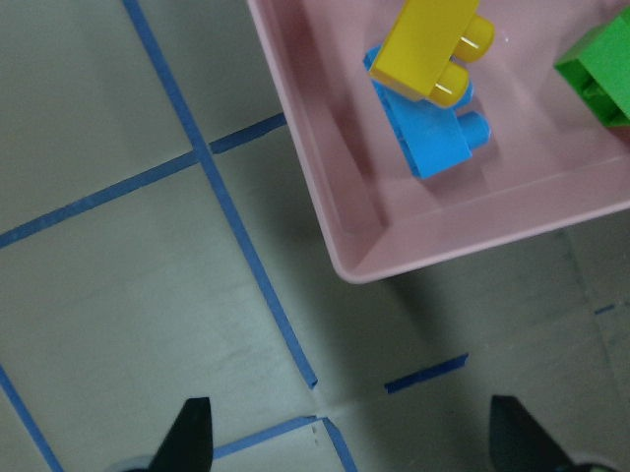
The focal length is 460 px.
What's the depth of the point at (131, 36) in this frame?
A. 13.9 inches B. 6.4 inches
A. 13.9 inches
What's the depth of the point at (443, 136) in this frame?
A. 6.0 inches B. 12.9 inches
B. 12.9 inches
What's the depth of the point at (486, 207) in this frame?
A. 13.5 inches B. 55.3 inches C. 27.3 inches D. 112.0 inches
A. 13.5 inches
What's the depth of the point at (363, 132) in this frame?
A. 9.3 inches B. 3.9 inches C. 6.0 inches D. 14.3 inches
D. 14.3 inches
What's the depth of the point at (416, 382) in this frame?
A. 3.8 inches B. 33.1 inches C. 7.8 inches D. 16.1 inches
D. 16.1 inches
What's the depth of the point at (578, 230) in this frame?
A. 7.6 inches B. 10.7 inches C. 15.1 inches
C. 15.1 inches
